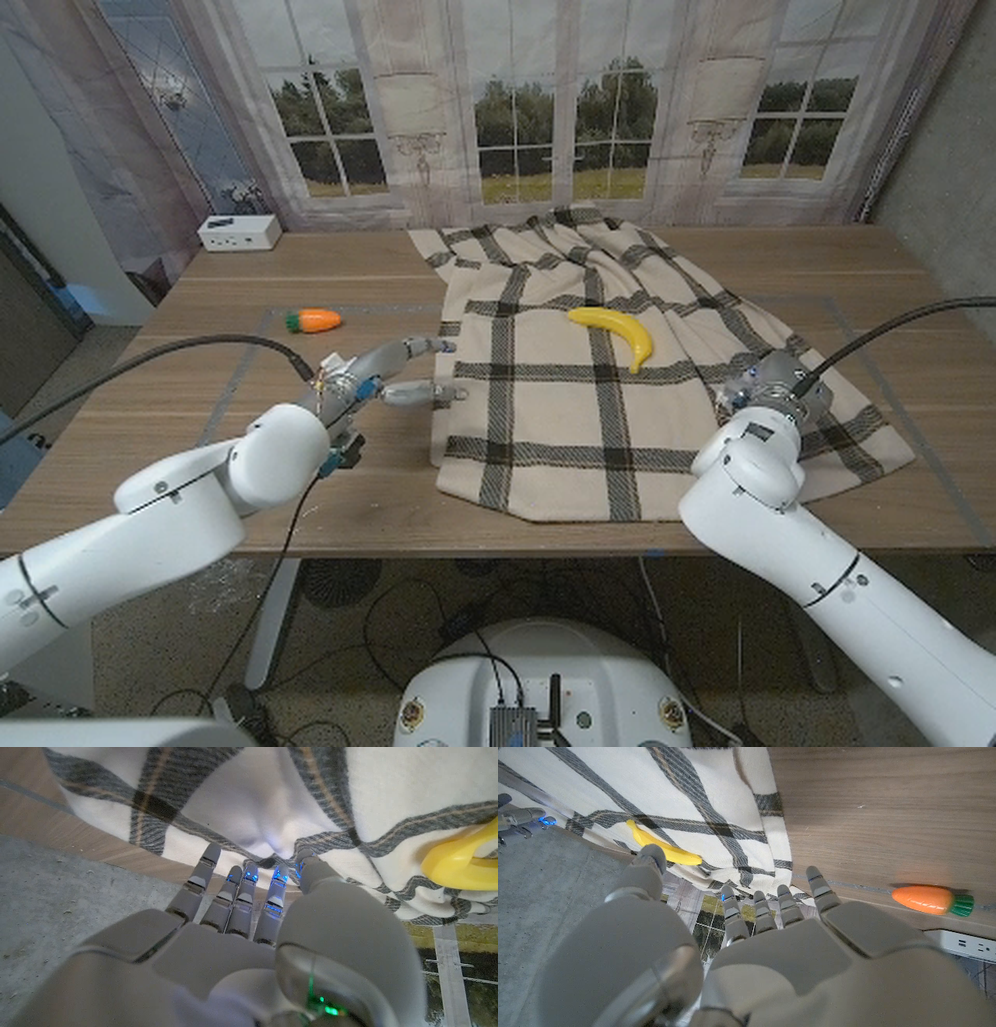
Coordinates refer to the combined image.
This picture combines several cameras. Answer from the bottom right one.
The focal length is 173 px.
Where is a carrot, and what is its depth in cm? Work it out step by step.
Position in the image: (925, 898)
Edges: (931, 913), (934, 886)
Span in pixels = sqrt((934 - 931)**2 + (913 - 886)**2) = 27 px
Physical span ~ 4.1 cm
Depth = focal length * physical span / span in pixels = 173 * 4.1 / 27 = 26.3 cm
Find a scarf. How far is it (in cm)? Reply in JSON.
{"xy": [693, 793], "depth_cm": 23.0}
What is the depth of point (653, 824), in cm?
34.5
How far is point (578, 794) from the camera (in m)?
0.31
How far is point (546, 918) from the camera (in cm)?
72.0
